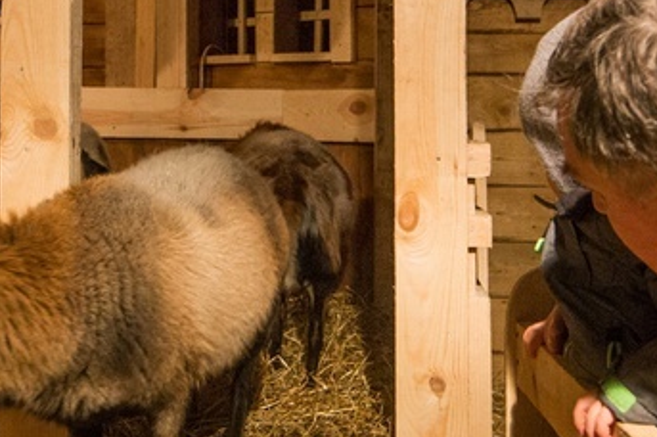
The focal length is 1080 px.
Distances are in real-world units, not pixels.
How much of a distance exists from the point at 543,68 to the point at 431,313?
71.6 inches

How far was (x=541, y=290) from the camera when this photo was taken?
2.67m

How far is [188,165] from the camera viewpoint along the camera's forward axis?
4049 mm

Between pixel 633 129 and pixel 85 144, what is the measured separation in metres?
4.06

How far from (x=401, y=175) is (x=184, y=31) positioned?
137 inches

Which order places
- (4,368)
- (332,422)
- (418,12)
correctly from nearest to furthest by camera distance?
(4,368)
(418,12)
(332,422)

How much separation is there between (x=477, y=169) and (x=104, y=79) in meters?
4.44

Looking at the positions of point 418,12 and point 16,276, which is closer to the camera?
point 16,276

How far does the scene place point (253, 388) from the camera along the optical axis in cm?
465

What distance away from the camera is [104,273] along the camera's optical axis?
3328 millimetres

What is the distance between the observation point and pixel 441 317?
3785 millimetres

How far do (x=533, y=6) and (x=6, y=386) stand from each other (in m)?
3.82

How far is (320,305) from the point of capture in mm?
5181

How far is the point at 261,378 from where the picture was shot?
5.07 metres

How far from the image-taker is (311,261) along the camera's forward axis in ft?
16.9

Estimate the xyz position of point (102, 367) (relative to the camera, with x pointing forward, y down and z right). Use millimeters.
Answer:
(3287, 462, -701)

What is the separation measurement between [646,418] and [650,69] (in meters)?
0.58

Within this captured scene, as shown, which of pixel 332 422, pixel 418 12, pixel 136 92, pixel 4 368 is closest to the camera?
pixel 4 368

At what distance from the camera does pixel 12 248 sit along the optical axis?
322cm

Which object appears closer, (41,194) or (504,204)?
(41,194)

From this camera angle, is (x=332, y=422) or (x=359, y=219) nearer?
(x=332, y=422)

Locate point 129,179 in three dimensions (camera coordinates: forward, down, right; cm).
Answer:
(374, -14, -70)

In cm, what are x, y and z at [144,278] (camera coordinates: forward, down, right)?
(342, 19, -59)
